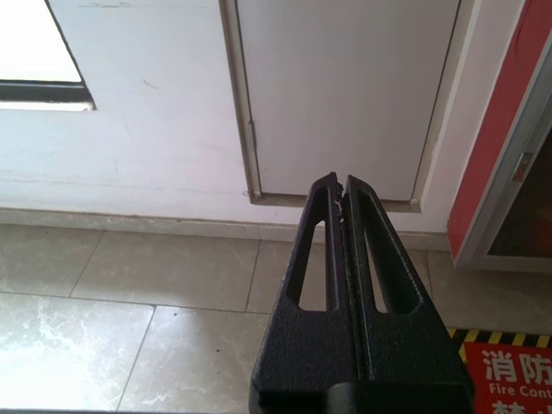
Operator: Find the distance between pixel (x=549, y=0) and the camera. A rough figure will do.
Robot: 2ft
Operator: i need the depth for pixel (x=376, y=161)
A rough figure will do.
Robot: 4ft
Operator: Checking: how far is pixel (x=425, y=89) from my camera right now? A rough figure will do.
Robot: 3ft
